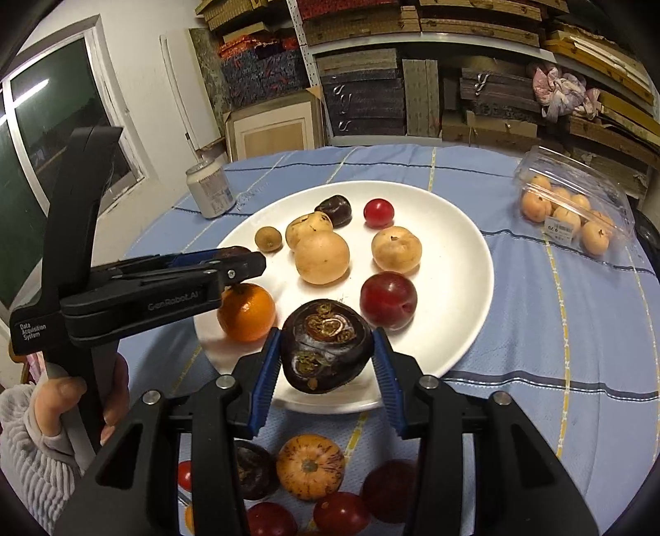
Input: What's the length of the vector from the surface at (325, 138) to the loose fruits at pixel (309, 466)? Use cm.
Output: 131.5 cm
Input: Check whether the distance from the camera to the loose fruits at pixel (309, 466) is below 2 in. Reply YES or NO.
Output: NO
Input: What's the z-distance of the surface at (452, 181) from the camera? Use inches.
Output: 12.7 in
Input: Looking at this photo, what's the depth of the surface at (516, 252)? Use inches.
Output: 8.1 in
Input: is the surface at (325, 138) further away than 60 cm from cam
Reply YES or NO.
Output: YES
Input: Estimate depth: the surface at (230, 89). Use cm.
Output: 121.2 cm
